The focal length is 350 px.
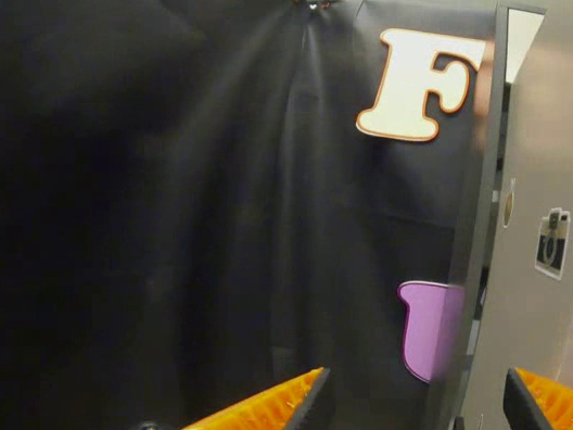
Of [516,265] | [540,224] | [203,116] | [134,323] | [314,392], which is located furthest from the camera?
[203,116]

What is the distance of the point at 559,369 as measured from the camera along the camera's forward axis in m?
0.101

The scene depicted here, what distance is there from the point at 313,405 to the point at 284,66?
0.846 meters

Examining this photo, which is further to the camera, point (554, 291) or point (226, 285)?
point (226, 285)

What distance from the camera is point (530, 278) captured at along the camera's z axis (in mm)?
177

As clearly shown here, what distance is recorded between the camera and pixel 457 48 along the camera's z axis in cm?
67.8

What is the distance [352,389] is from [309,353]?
0.489ft

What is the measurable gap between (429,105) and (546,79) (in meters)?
0.549

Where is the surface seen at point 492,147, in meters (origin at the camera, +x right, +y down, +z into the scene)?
(0.228, -0.092, 0.337)

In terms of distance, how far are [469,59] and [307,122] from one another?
42.8 cm

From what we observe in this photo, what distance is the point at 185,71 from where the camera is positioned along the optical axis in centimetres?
52.3

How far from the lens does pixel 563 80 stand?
0.473 ft

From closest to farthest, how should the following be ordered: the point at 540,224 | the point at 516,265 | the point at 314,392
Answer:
the point at 314,392 < the point at 540,224 < the point at 516,265

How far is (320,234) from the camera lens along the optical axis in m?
0.799

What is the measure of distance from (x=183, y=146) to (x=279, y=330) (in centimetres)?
50.6

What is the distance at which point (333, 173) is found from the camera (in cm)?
78.9

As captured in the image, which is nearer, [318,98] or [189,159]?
[189,159]

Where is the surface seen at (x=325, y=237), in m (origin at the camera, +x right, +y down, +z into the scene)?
(0.088, 0.058, 0.795)

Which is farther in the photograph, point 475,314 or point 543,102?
point 475,314

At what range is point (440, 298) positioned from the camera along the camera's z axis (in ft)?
2.170

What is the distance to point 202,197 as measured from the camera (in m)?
0.612

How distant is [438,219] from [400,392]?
1.604 ft

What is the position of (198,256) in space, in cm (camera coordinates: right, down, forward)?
(-16.3, 8.0, 60.8)
